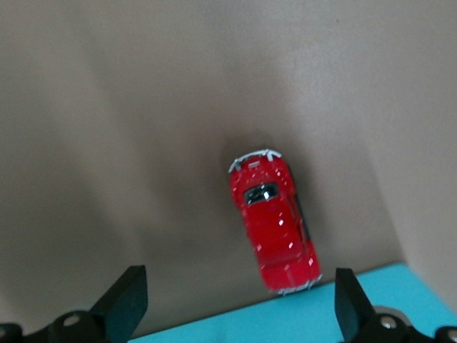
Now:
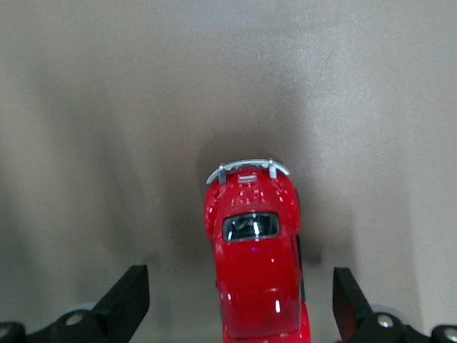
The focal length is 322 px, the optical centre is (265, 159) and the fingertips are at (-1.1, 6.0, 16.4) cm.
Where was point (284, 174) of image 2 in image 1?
[277, 157]
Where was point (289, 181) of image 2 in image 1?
[281, 160]
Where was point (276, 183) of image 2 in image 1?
[273, 164]
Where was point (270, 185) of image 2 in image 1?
[269, 166]
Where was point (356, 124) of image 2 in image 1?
[324, 114]
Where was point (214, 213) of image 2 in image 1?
[237, 190]
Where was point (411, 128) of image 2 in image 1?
[363, 111]
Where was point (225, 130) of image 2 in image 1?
[234, 135]
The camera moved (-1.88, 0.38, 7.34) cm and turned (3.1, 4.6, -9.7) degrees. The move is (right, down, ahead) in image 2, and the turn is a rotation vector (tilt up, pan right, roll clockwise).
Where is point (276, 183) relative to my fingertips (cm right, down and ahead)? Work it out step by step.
Match in image 1: (273, 164)
Lens distortion: small
Corrected for the turn = (273, 164) rotated by (-3.1, -4.6, 9.7) degrees = (245, 180)
Shift in x = 245 - 276 = -31 px
Pixels from centre = 245 - 265 = -20 px
Depth = (focal length × move right - pixels from centre × move ahead) / shift = (322 × (-1.88) - (-20) × 7.34) / (-31) = (-605.36 - (-146.8)) / (-31) = -458.56 / (-31) = 14.8 cm
Right of the camera = (x - centre x) × depth / focal length = (276 - 265) × 14.8 / 322 = 0.5 cm
Down from the camera = (y - centre y) × depth / focal length = (183 - 159) × 14.8 / 322 = 1.1 cm
Offset = (right, down, depth) - fingertips = (0.5, 1.1, 14.8) - (-1.1, 6.0, 16.4) = (1.6, -4.9, -1.6) cm
Between the fingers? no
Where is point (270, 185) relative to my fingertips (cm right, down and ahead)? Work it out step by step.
Match in image 1: (269, 166)
Lens distortion: small
Corrected for the turn = (269, 166) rotated by (-3.1, -4.6, 9.7) degrees = (240, 182)
Shift in x = 240 - 270 = -30 px
Pixels from centre = 240 - 265 = -25 px
Depth = (focal length × move right - pixels from centre × move ahead) / shift = (322 × (-1.88) - (-25) × 7.34) / (-30) = (-605.36 - (-183.5)) / (-30) = -421.86 / (-30) = 14.1 cm
Right of the camera = (x - centre x) × depth / focal length = (270 - 265) × 14.1 / 322 = 0.2 cm
Down from the camera = (y - centre y) × depth / focal length = (185 - 159) × 14.1 / 322 = 1.1 cm
Offset = (right, down, depth) - fingertips = (0.2, 1.1, 14.1) - (-1.1, 6.0, 16.4) = (1.3, -4.9, -2.3) cm
Between the fingers? no
